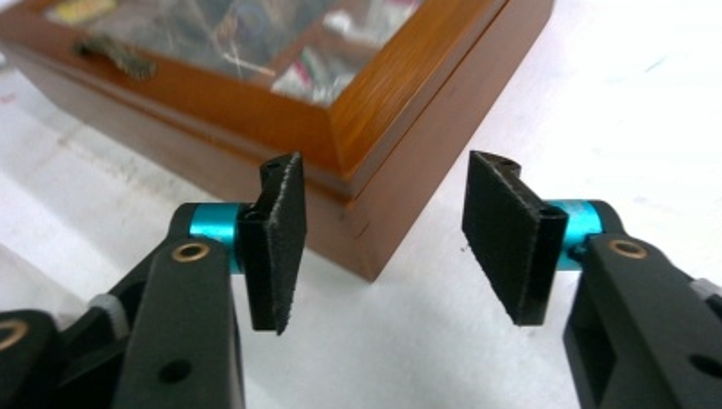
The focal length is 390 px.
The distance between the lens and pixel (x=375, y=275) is 144 mm.
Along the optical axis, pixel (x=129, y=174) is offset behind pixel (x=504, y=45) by 36 mm.
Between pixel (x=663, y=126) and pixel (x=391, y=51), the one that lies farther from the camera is pixel (x=663, y=126).
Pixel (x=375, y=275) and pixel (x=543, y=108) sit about 118 mm from each other.
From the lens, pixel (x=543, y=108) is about 187 mm away.
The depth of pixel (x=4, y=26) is 204 mm.
